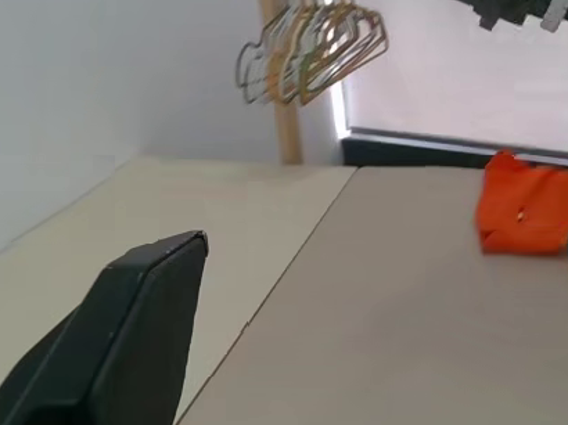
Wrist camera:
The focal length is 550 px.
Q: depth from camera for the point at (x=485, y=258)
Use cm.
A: 53.0 centimetres.
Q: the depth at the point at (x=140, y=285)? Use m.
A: 0.077 metres.
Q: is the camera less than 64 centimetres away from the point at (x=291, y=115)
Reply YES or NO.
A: NO.
